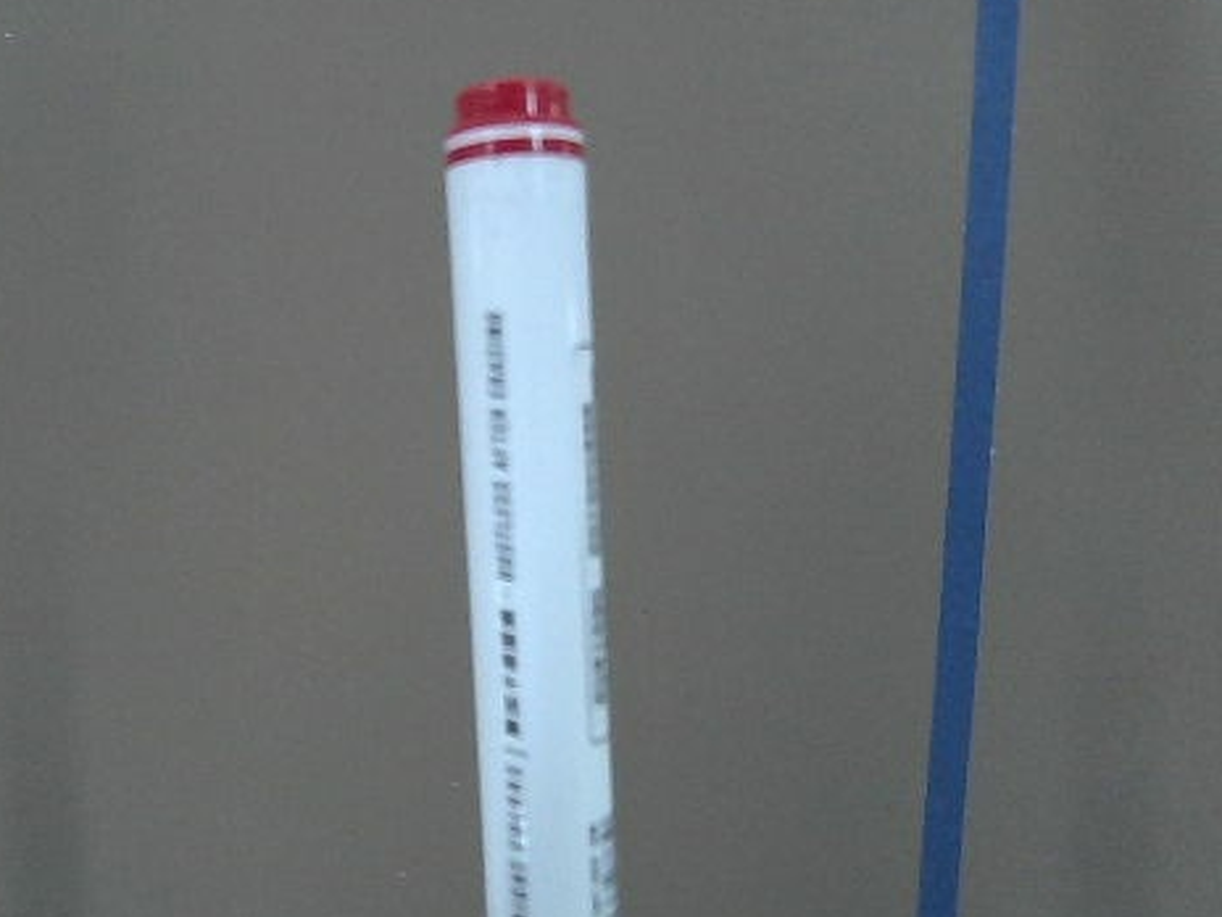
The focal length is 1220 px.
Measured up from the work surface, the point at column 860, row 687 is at 0.000 meters.
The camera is 0.313 meters above the work surface.
